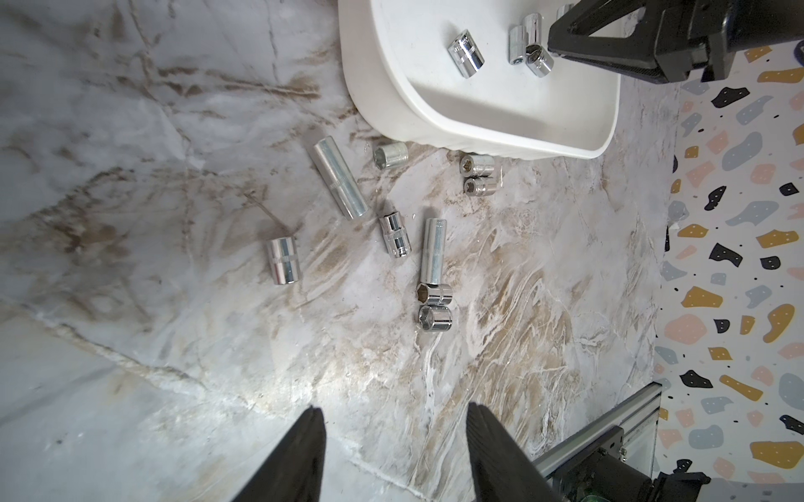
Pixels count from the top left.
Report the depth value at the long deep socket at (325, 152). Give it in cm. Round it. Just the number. 16
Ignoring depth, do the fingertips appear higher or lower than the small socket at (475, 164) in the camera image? lower
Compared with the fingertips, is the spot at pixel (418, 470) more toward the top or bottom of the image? bottom
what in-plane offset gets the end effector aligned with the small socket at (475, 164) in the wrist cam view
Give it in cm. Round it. right 6; up 5
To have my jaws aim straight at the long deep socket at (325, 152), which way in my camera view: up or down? up
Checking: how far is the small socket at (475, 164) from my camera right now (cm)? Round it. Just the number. 23
